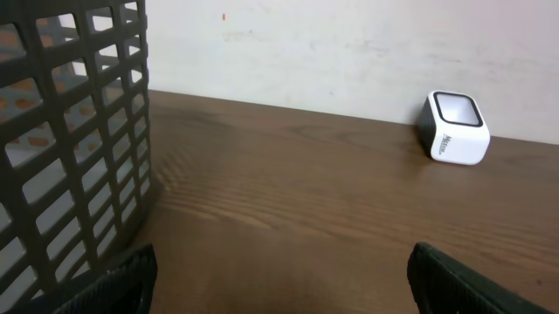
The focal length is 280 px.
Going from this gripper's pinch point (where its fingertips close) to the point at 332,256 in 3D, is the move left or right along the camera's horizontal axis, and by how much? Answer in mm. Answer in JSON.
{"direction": "right", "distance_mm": 54}

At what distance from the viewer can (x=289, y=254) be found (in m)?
0.297

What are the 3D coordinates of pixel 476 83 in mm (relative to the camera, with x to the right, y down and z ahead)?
(386, -148, 556)

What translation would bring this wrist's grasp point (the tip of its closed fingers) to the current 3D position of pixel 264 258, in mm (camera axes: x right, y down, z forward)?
(-17, 70, 195)

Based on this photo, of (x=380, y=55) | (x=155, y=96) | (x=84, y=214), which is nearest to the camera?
(x=84, y=214)

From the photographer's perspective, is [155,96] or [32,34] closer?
[32,34]

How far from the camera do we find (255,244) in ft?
0.993

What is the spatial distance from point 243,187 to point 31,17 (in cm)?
28.5

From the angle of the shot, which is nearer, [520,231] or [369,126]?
[520,231]

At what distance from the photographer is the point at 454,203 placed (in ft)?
1.296

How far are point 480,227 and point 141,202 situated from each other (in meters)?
0.406

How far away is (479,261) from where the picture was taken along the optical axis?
312 millimetres

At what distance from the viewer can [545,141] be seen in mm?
602

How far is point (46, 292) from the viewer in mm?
166

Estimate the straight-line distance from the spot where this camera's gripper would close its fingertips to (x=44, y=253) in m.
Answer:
0.148

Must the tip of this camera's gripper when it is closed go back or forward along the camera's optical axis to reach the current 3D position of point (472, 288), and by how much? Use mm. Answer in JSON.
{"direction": "back", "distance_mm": 31}

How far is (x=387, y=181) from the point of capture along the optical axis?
424 mm

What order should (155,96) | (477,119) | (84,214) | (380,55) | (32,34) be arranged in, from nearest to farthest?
(32,34) < (84,214) < (477,119) < (380,55) < (155,96)

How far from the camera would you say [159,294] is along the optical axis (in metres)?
0.247

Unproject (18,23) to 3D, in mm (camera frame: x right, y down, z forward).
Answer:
(-108, -55, 116)

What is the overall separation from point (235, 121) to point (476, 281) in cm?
50.5

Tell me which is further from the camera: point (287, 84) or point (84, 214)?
point (287, 84)

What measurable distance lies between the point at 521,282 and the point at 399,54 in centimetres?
41.7

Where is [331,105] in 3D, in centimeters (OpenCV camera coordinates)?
(10.8, -11.4, 61.6)

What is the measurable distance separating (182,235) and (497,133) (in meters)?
0.660

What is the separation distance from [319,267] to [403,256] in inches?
3.81

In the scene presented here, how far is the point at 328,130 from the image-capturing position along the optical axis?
0.548 meters
